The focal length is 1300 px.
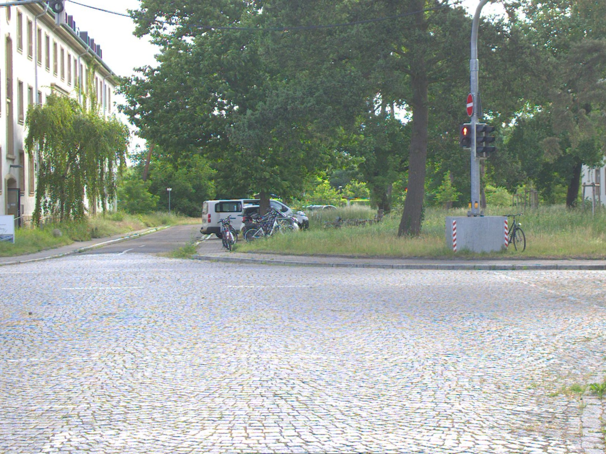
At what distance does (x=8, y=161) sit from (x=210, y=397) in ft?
164

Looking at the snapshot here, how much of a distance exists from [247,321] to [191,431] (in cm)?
780

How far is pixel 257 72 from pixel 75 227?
37.3 feet

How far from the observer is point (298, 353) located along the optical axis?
1307cm

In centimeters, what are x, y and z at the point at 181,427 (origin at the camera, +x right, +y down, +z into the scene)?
(-82, 136, 883)

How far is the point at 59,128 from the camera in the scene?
62.3 metres

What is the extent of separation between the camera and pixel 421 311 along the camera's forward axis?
18.0m

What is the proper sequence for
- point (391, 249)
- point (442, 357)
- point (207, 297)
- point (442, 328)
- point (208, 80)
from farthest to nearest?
1. point (208, 80)
2. point (391, 249)
3. point (207, 297)
4. point (442, 328)
5. point (442, 357)

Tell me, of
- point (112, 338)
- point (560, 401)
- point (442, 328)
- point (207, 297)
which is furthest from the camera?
point (207, 297)

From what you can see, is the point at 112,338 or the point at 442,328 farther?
the point at 442,328

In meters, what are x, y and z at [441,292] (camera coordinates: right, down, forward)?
(2.30, 1.09, 21.61)

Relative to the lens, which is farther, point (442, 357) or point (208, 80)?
point (208, 80)

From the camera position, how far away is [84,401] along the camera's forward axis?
32.8 feet

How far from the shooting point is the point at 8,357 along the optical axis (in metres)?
12.9

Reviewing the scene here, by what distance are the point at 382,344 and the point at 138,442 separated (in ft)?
19.6

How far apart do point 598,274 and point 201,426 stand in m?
18.4

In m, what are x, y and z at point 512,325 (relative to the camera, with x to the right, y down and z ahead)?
(2.59, 1.21, 16.04)

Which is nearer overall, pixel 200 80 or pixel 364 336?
pixel 364 336

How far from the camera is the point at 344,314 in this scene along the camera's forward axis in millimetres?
17444

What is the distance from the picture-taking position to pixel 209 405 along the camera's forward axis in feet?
32.8

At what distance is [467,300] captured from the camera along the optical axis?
20.0 meters

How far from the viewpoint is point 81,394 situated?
10361 mm

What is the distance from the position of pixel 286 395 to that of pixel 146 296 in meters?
11.0
